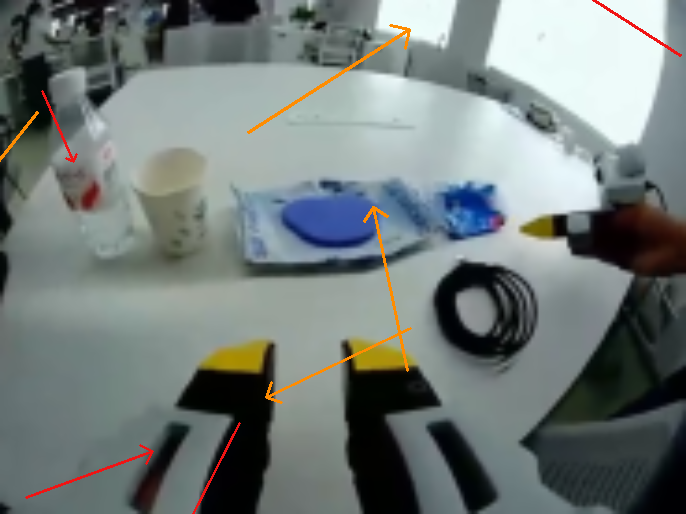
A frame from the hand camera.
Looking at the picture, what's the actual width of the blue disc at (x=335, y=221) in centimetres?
About 10.3 centimetres
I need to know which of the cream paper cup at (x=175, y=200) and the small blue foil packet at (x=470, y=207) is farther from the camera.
The small blue foil packet
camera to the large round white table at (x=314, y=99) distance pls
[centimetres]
About 64.4 centimetres
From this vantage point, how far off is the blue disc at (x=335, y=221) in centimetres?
About 29.5 centimetres
